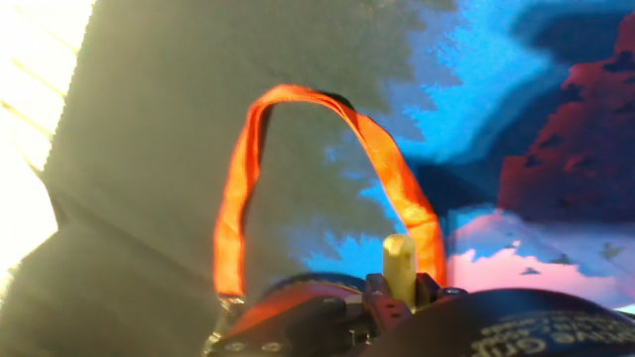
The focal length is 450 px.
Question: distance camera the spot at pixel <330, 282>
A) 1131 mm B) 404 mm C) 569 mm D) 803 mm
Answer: B)

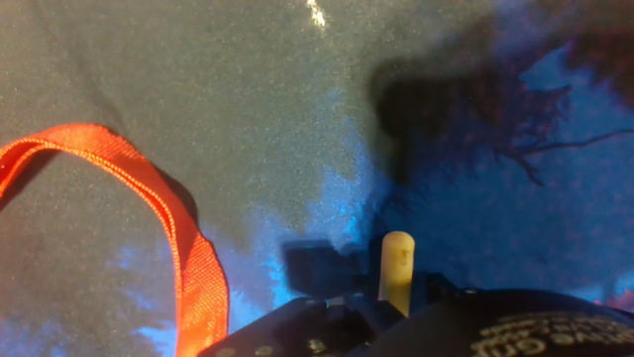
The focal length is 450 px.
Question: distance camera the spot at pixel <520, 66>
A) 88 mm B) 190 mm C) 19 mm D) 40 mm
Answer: B)

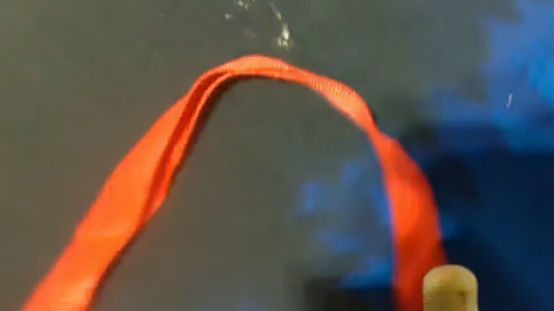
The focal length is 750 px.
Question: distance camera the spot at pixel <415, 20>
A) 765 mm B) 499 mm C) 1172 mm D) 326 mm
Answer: D)

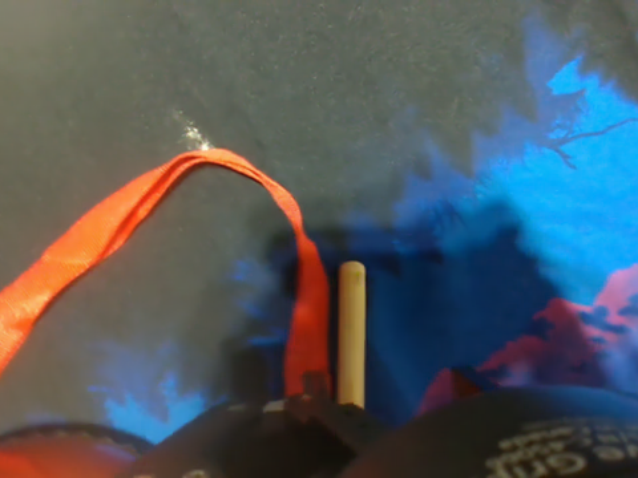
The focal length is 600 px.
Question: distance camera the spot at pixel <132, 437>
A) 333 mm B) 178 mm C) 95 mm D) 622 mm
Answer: A)

